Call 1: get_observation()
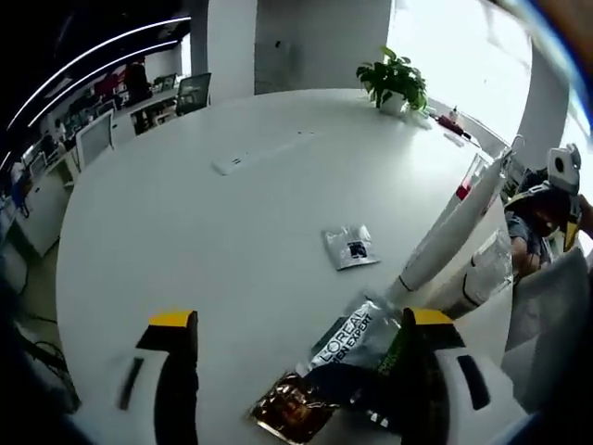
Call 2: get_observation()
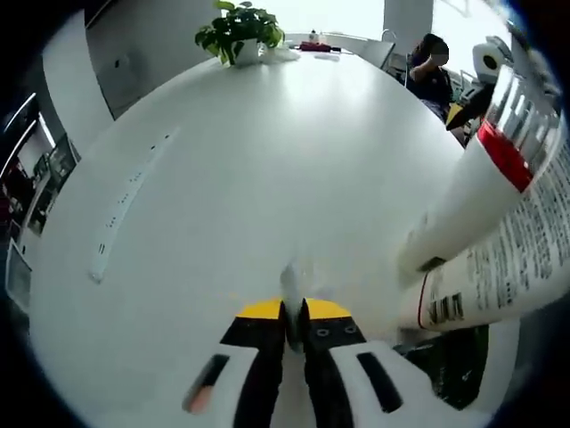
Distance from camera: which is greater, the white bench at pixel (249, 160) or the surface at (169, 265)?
the white bench at pixel (249, 160)
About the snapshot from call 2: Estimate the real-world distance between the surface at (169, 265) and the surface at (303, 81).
48.8 centimeters
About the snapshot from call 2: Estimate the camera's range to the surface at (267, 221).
16.9 centimeters
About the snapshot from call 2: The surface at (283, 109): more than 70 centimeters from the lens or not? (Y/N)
N
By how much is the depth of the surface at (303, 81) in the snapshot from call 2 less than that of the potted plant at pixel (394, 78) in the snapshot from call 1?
22.3 centimeters
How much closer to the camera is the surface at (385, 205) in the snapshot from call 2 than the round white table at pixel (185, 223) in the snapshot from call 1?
7.3 centimeters
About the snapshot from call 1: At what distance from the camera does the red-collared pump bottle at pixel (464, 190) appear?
13.6 centimeters
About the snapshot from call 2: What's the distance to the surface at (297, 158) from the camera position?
21.5 centimeters
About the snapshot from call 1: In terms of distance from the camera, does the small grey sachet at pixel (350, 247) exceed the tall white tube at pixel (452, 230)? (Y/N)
Y
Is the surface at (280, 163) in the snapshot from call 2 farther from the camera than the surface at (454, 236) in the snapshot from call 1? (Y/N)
Y
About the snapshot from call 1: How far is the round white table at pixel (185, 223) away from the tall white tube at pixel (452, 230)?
30.3 centimeters
